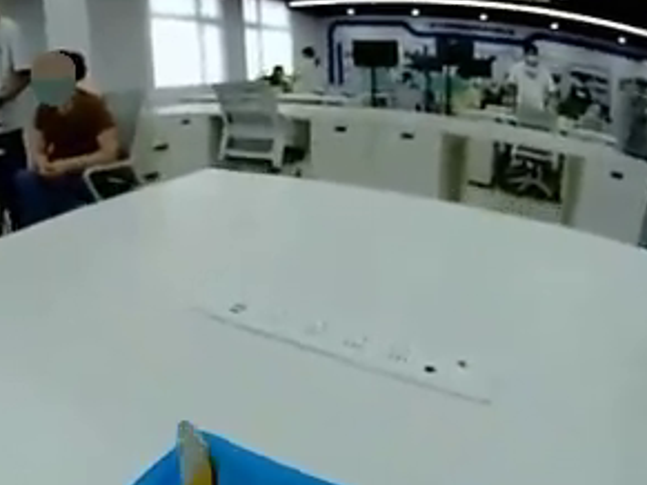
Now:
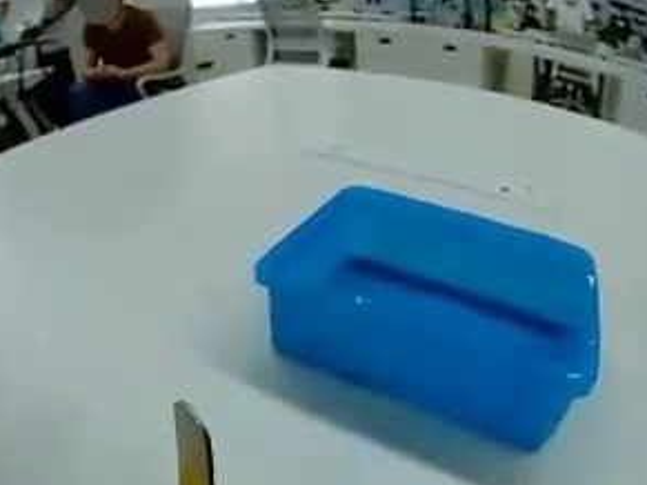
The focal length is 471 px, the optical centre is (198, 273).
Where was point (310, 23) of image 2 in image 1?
[266, 109]
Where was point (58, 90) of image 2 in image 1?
[6, 174]
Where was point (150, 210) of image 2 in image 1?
[15, 393]
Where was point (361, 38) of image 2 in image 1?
[316, 127]
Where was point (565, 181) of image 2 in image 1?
[513, 337]
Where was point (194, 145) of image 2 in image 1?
[90, 292]
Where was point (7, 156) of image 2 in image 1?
out of view
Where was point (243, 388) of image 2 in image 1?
out of view
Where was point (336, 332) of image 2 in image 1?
out of view
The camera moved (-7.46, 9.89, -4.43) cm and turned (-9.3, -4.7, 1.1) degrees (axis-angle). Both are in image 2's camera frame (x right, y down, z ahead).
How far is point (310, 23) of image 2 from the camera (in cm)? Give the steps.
Same point in image 1: (266, 109)
Lens distortion: too large to triangulate
Depth ≈ 244.7 cm
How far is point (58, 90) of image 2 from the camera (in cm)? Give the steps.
Same point in image 1: (6, 174)
Lens distortion: too large to triangulate
Depth ≈ 205.7 cm
